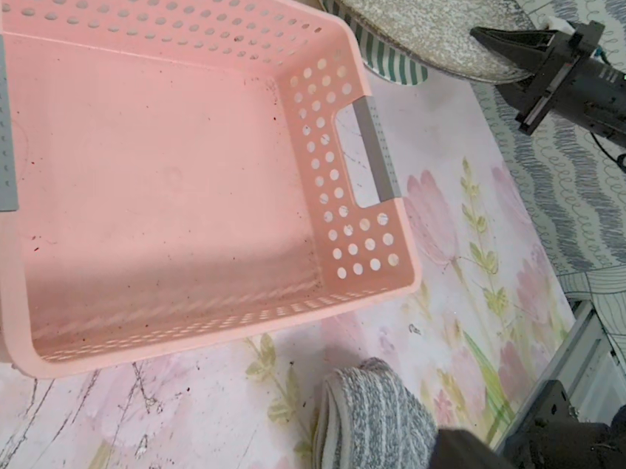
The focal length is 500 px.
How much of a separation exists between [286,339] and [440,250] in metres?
0.26

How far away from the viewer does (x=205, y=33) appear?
0.36 m

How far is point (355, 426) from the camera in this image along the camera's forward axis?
353 millimetres

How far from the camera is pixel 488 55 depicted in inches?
22.95

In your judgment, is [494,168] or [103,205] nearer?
[103,205]

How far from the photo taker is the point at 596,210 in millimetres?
811

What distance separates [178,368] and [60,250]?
105 millimetres

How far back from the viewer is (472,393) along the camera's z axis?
0.56 meters

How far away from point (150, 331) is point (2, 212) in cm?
13.8

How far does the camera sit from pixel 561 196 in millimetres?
829

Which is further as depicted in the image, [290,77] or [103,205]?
[290,77]

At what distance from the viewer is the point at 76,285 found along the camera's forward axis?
277 mm

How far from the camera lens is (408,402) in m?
0.40

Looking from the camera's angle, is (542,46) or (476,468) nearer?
(476,468)

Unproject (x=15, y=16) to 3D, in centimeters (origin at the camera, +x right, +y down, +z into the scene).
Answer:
(-18.2, -12.6, 26.5)

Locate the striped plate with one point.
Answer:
(392, 66)

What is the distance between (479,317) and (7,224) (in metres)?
0.53

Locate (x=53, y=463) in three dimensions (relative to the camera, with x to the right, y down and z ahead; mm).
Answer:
(-138, 114, 253)
